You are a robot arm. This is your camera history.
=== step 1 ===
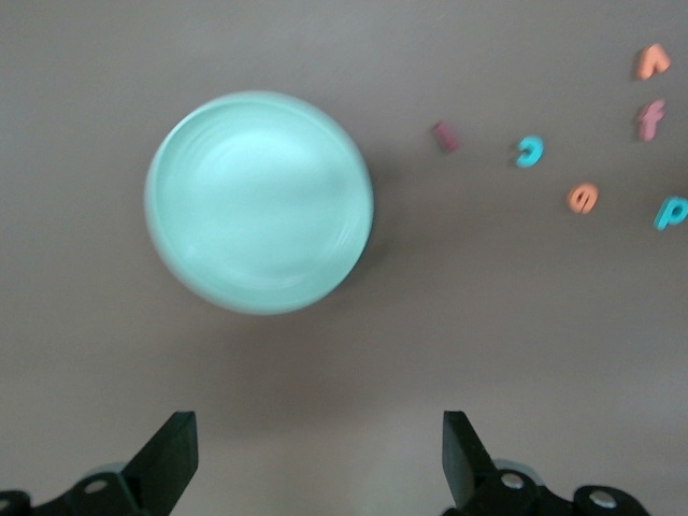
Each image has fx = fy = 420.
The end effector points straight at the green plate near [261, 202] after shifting 7.0 cm to the left and 9.8 cm up.
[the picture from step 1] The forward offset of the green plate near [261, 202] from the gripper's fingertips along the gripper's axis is 23.1 cm.
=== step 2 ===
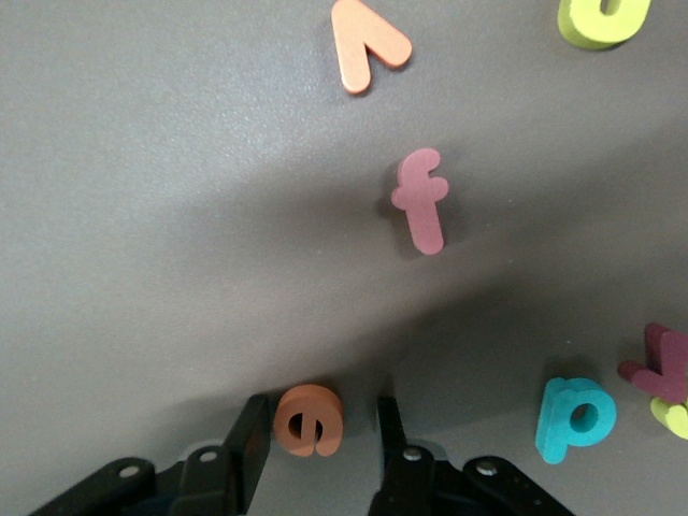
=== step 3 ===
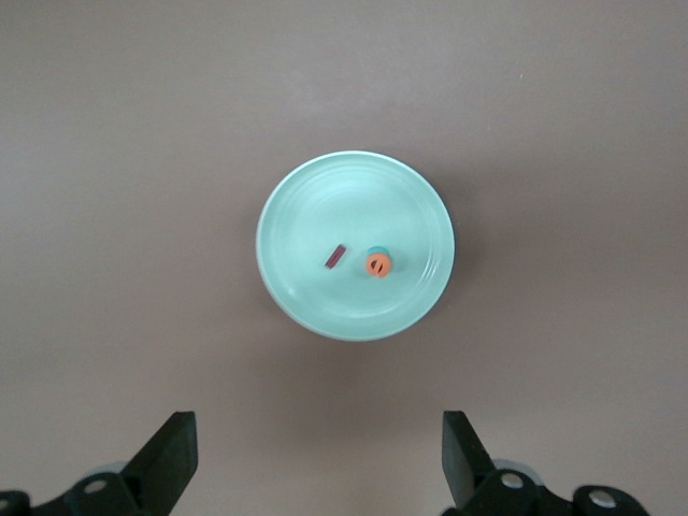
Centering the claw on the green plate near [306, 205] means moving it 3.1 cm to the left and 9.7 cm up.
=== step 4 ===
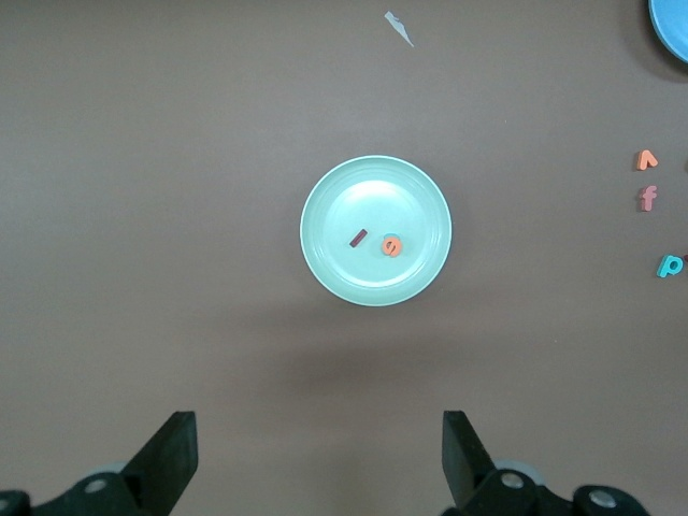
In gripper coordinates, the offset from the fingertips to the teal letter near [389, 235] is 6.6 cm to the right, 6.4 cm up and 40.3 cm forward.
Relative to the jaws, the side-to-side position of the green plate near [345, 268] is 0.7 cm to the right.
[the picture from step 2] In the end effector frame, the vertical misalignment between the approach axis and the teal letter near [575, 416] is 0.5 cm up.
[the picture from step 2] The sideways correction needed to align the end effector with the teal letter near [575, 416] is 9.6 cm to the right.
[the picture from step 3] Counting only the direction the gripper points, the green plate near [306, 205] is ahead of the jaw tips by 26.9 cm.
